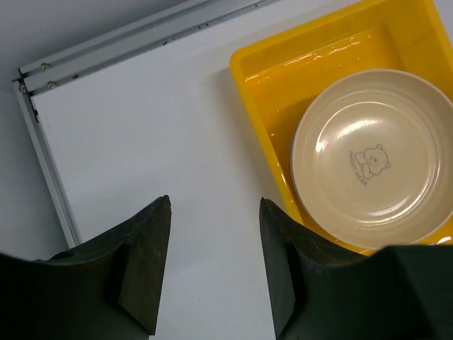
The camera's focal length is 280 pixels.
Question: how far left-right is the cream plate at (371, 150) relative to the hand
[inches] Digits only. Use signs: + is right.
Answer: 7.3

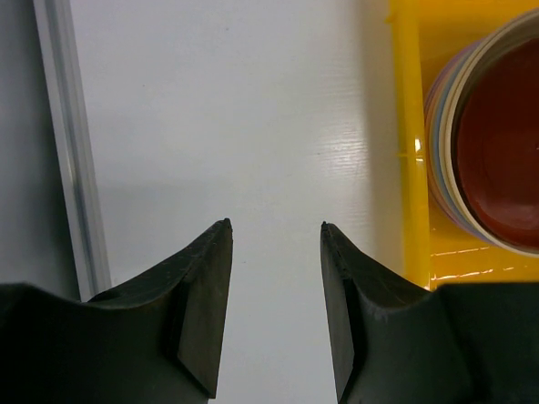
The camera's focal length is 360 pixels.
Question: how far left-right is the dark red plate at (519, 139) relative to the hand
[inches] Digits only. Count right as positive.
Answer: 7.6

